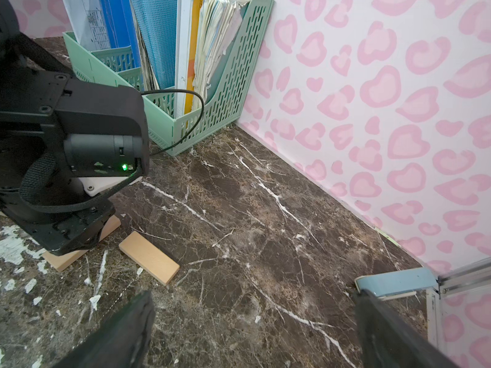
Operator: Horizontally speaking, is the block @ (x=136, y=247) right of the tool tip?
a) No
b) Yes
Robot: a)
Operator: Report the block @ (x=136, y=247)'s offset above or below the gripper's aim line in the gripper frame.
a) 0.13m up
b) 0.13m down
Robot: b)
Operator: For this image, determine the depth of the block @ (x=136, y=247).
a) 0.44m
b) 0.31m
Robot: b)
